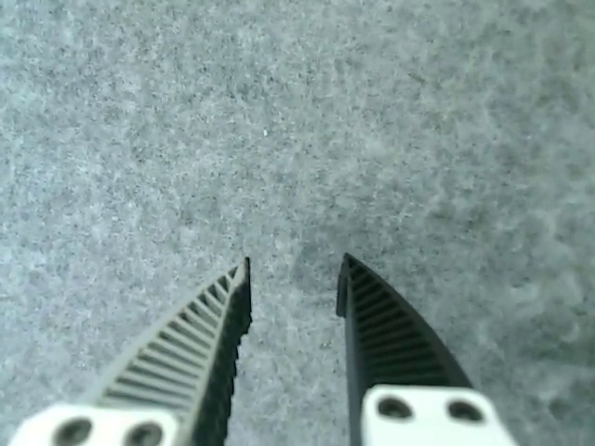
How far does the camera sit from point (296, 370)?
6.17 inches

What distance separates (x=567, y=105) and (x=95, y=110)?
0.17 meters

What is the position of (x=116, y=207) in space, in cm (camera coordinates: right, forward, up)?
(-7.1, 16.6, 0.8)

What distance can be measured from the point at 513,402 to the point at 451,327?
33 mm

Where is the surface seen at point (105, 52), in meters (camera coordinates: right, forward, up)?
(-0.075, 0.165, 0.069)

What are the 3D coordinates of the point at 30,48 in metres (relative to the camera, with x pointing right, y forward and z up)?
(-0.108, 0.169, 0.072)

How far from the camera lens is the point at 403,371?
0.284 ft

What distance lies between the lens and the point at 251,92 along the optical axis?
0.16m

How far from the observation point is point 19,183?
171 mm

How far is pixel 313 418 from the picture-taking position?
15.6cm

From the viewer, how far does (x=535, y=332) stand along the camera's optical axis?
0.14m

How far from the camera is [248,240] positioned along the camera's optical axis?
0.16 meters

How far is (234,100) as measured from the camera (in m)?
0.16

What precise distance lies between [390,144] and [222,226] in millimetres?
69

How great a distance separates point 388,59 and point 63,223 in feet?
0.46

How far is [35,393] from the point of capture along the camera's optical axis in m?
0.17

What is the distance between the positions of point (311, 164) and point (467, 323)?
3.12 inches

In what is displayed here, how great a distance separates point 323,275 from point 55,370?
4.57 inches
